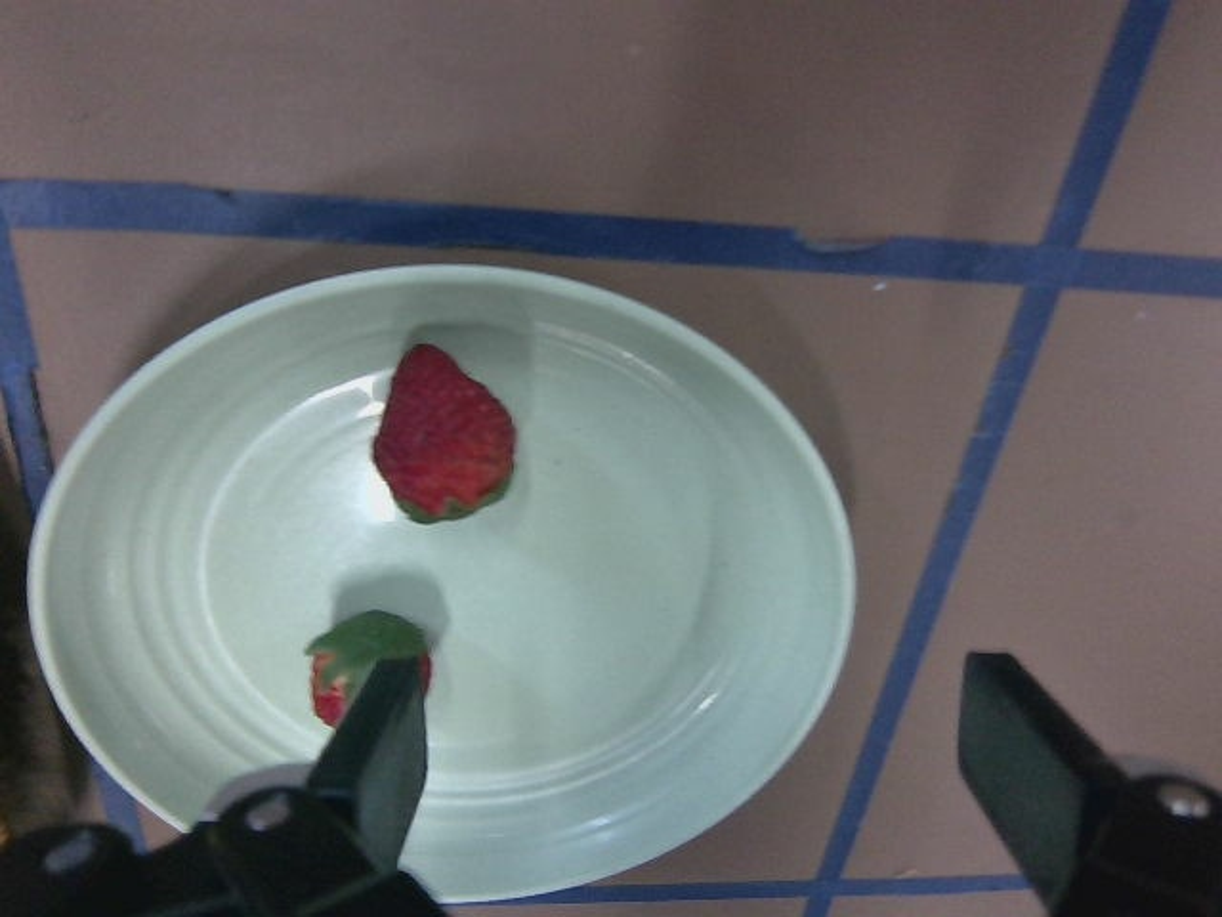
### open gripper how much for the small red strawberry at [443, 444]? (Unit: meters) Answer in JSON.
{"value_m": 0.032}

